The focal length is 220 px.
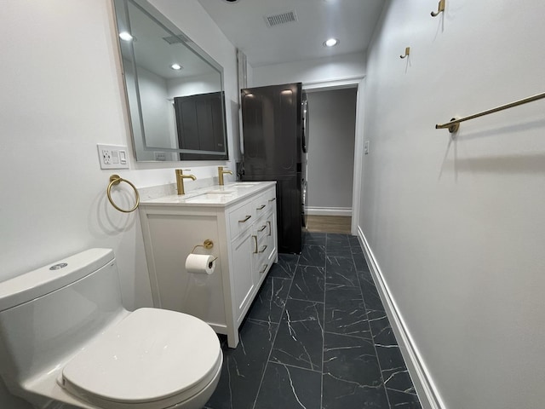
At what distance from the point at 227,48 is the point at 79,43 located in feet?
5.62

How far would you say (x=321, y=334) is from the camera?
1413 mm

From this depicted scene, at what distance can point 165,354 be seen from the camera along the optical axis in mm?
754

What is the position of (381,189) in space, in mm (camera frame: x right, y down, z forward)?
(931, -127, 1842)

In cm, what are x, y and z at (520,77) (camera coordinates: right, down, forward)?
(63, -32, 55)

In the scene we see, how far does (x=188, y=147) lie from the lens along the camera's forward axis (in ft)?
5.54

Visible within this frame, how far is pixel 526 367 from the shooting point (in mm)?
526

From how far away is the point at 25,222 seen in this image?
800 millimetres

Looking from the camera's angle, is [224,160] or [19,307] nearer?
[19,307]

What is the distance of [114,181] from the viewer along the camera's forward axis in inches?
43.4

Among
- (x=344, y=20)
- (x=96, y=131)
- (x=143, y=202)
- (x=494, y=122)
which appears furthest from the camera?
(x=344, y=20)

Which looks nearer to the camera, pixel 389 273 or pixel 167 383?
pixel 167 383

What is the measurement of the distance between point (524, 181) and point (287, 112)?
205 centimetres

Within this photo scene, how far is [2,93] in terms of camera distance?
28.8 inches

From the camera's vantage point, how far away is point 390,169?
162cm

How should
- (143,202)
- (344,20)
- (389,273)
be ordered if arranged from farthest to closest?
(344,20), (389,273), (143,202)

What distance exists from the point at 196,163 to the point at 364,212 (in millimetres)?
2039

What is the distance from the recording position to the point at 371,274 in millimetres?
2074

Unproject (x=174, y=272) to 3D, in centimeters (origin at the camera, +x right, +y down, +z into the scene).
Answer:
(-59, 41, 131)

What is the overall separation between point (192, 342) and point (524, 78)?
1.27 meters

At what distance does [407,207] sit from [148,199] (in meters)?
1.55

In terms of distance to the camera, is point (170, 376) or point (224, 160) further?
point (224, 160)

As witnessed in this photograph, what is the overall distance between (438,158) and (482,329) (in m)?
0.64
